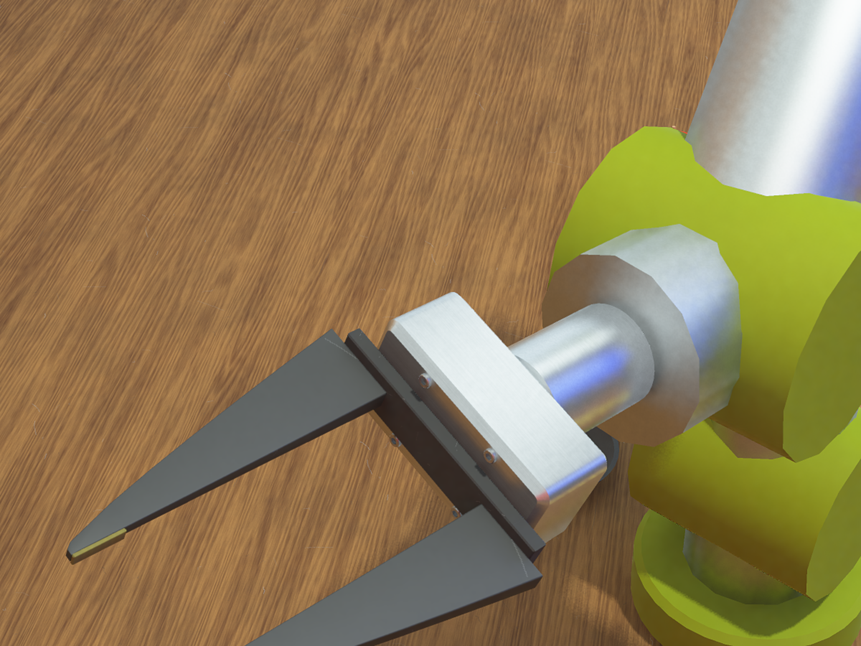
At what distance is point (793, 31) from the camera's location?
0.584 metres

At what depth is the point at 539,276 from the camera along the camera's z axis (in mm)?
1119

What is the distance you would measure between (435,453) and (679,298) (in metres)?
0.107

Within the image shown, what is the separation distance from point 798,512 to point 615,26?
0.758 metres

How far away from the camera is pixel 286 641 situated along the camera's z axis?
448 millimetres

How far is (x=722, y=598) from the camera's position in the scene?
0.831m

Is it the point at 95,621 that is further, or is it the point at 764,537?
the point at 95,621

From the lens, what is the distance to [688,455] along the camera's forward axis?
0.787m

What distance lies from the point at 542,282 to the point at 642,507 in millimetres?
234

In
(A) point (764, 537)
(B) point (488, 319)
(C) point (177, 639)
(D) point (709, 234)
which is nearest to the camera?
(D) point (709, 234)

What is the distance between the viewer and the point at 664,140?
0.608 metres

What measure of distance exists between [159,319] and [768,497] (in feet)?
1.620

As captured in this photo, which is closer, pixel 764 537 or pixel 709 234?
pixel 709 234

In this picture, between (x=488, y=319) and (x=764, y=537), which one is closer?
(x=764, y=537)

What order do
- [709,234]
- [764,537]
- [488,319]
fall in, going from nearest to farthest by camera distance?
1. [709,234]
2. [764,537]
3. [488,319]

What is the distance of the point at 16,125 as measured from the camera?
1.299 meters

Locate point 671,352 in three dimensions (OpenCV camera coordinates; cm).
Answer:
(8.6, 1.1, 54.9)

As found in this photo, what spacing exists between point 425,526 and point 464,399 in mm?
436

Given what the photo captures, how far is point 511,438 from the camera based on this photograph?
49.6 cm

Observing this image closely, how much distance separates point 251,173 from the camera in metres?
1.234

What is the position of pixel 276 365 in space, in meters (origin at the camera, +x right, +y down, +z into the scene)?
(-0.105, 0.029, 1.046)

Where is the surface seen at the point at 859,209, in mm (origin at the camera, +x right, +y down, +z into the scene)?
(161, -43, 574)

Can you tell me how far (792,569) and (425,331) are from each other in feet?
1.097
